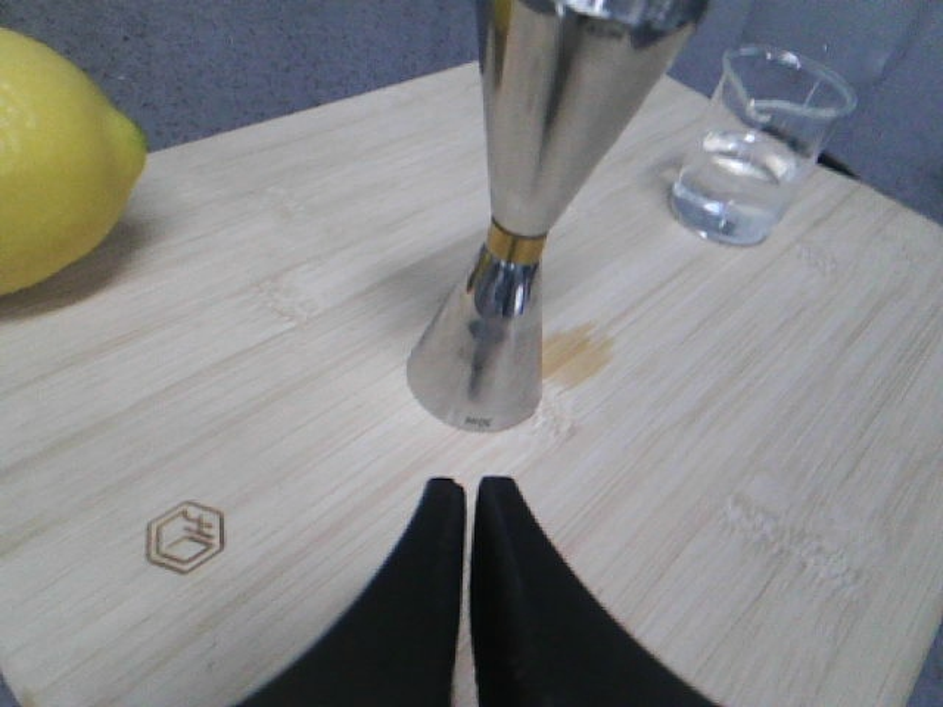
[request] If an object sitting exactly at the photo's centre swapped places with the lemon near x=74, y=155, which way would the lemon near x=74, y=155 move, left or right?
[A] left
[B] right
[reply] B
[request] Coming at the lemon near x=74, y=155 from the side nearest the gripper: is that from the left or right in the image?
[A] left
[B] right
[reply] B
